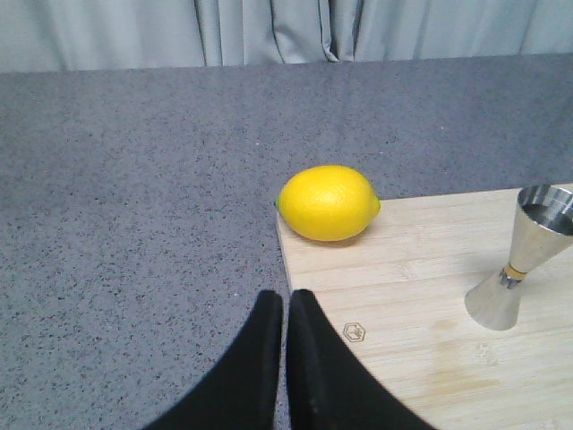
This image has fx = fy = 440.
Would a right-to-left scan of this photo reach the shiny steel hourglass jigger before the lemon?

yes

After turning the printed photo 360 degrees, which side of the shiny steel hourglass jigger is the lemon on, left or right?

left

